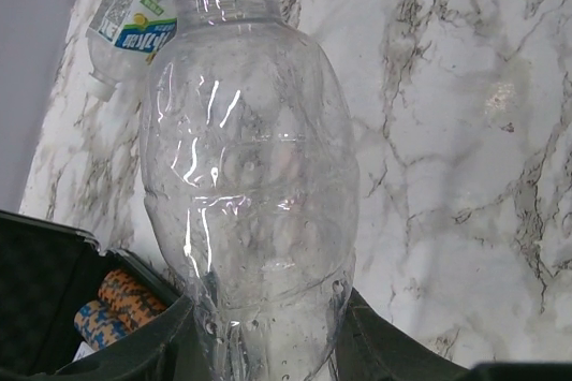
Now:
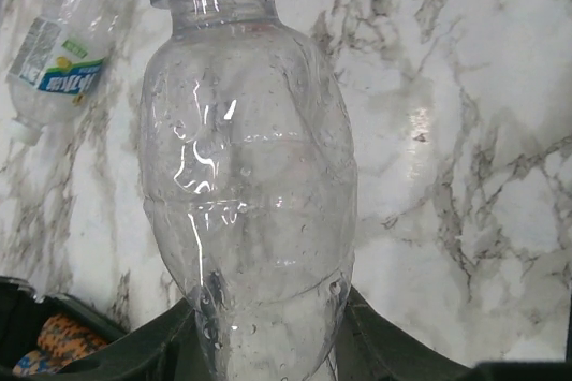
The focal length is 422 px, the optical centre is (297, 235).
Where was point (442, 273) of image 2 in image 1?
[514, 278]
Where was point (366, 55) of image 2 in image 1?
[457, 29]
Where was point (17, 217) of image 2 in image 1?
[88, 170]
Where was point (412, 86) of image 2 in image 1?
[506, 68]
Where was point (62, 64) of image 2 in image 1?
[139, 21]
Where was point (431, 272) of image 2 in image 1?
[502, 276]
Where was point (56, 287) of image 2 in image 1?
[118, 241]
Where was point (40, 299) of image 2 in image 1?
[103, 253]
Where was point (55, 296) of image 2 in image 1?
[116, 251]
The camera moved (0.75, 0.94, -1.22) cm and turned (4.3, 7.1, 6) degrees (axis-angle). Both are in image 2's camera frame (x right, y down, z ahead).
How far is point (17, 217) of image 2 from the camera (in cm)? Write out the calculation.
In image 1: (88, 170)
Lens distortion: small
Without the rotation = (88, 170) rotated by (-4.3, -7.1, -6) degrees = (16, 225)
Disparity in y = 225 − 217 = 8 px, too small to triangulate
Estimated depth ≈ 50.2 cm
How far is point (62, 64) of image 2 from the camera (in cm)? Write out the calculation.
In image 1: (139, 21)
Lens distortion: small
Without the rotation = (139, 21) rotated by (-4.3, -7.1, -6) degrees = (62, 69)
Disparity in y = 69 − 64 = 5 px, too small to triangulate
Estimated depth ≈ 43.5 cm
